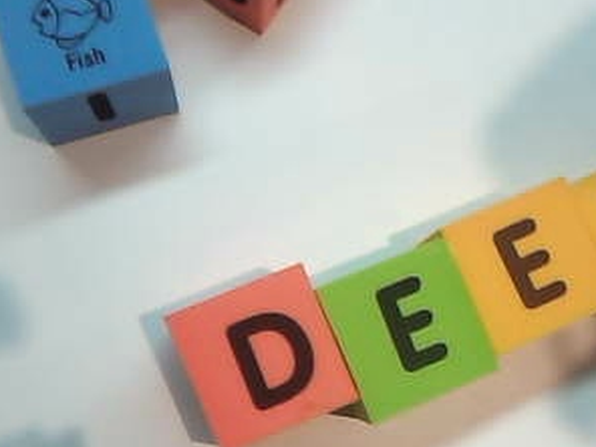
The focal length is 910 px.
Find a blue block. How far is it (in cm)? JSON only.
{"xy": [67, 3], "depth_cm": 30.4}
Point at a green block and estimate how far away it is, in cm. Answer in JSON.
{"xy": [401, 315], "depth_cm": 31.4}
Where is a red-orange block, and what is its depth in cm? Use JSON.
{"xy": [258, 351], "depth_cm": 30.6}
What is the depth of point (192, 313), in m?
0.303
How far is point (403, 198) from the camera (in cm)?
36.9
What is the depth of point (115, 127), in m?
0.353
